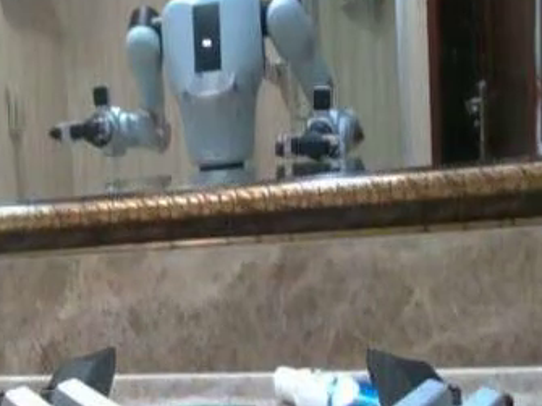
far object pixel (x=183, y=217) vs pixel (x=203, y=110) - pixel (x=203, y=110)
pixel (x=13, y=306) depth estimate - 67.8 cm
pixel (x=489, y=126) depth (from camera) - 149.4 cm
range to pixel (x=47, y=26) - 274.2 cm
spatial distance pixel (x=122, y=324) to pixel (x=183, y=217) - 13.6 cm
